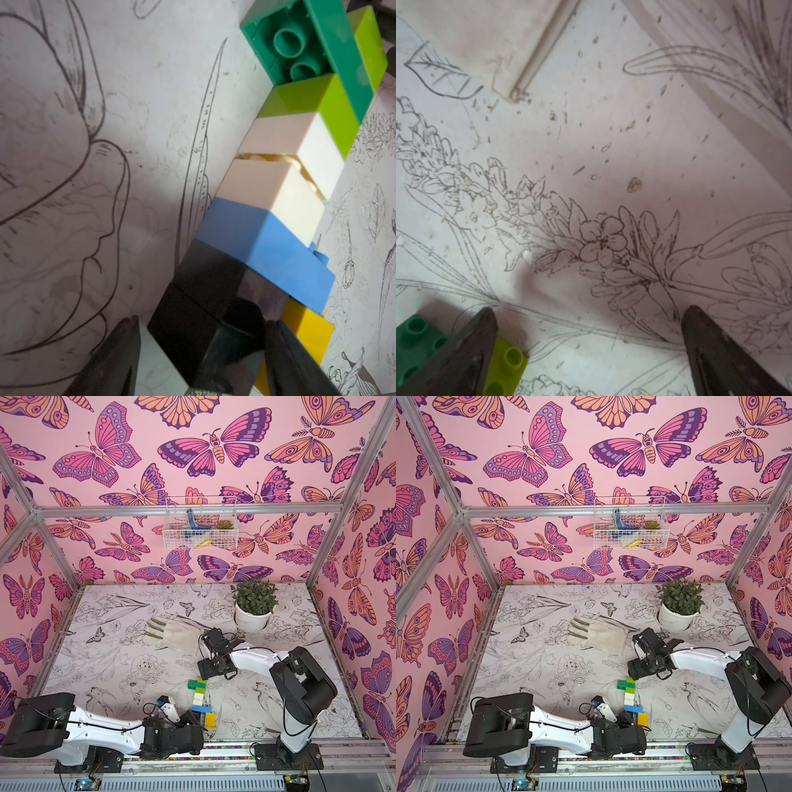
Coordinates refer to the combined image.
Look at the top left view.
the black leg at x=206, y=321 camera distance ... 3.5 in
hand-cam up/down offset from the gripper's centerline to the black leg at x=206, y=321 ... 0.4 in up
